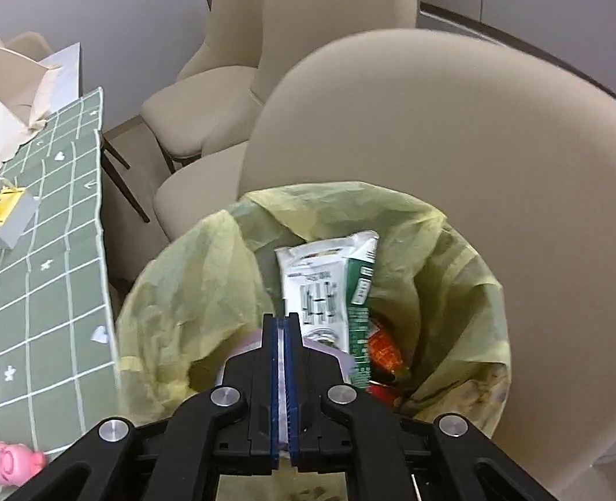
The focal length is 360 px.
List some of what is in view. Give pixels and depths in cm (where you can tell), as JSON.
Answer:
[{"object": "green-white carton", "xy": [327, 287], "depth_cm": 23.1}, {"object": "yellow-green trash bag", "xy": [189, 310], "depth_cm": 21.4}, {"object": "pale purple wrapper", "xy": [348, 363]}, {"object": "red wrapper", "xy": [382, 351], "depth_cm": 24.0}]

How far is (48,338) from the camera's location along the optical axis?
21.6 cm

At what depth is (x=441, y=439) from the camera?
0.212 ft

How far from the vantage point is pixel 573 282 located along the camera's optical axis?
177 millimetres

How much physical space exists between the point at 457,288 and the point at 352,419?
154 mm

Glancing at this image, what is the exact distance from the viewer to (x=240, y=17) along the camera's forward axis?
3.214 feet

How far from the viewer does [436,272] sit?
0.22 meters

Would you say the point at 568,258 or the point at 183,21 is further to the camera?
the point at 183,21

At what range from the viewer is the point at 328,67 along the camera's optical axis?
8.65 inches

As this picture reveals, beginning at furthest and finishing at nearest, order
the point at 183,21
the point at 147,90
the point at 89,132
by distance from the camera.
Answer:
1. the point at 147,90
2. the point at 183,21
3. the point at 89,132

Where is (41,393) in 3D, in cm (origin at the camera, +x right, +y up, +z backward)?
(-18.8, -10.7, -18.9)

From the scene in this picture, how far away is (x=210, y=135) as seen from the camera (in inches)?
35.17

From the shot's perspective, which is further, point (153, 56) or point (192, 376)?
point (153, 56)

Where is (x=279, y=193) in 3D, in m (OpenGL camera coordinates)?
(-0.019, 0.039, -0.245)

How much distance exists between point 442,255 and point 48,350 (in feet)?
0.94

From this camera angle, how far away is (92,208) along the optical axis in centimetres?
29.5

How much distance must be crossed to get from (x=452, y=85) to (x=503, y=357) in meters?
0.15

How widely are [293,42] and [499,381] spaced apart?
744mm
